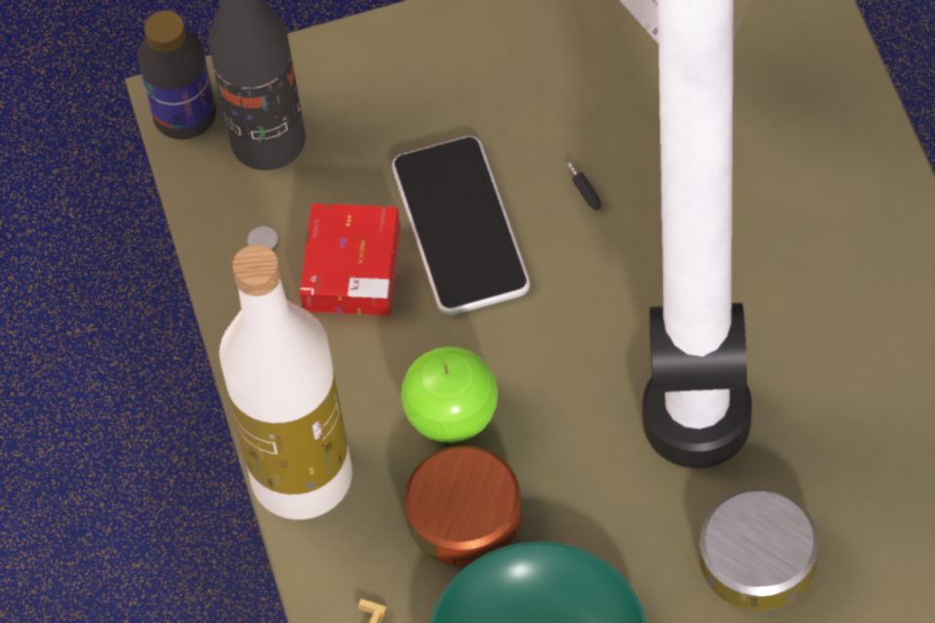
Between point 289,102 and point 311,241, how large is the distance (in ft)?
0.36

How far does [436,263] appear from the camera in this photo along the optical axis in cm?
245.3

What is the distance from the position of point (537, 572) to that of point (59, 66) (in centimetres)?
146.5

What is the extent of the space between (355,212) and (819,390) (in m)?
0.38

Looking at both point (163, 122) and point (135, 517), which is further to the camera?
point (135, 517)

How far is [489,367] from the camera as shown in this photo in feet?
7.92

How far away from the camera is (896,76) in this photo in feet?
11.58

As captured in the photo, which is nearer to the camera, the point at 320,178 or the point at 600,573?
the point at 600,573

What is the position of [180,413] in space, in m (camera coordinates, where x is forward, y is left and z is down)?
(3.365, 0.302, 0.107)

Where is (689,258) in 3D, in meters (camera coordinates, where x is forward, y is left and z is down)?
(2.170, -0.151, -0.036)

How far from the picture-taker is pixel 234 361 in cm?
219.4

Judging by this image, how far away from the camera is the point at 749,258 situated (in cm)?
244.9

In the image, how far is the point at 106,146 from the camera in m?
3.54

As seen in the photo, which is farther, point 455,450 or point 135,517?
point 135,517

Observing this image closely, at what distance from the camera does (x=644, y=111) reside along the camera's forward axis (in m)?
2.52

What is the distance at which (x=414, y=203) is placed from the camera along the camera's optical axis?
8.142ft

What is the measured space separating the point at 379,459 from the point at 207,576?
0.92 meters
